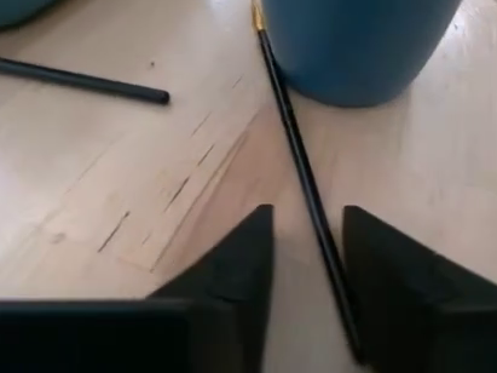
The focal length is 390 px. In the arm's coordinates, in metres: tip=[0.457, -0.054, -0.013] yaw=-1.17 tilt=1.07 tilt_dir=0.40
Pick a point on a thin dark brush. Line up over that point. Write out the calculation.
Thin dark brush: at (301, 167)
Spot straight below the gripper: (310, 226)
Error right in the picture ≈ -0.002 m
Error up in the picture ≈ 0.016 m
Picture right, in the arm's axes = (cos(yaw), sin(yaw)) = (cos(-1.17), sin(-1.17)) = (0.390, -0.921)
Picture up, in the arm's axes = (-sin(yaw), cos(yaw)) = (0.921, 0.390)
Move = error right × picture right + error up × picture up = -0.002 × (0.390, -0.921) + 0.016 × (0.921, 0.390) = (0.014, 0.008) m
Goal = tip + move = (0.457, -0.054) + (0.014, 0.008) = (0.471, -0.046) m
Distance to move = √(0.014² + 0.008²) = 0.016 m
Lined up before the move (within 0.02 m)? 0.016 < 0.02, so yes
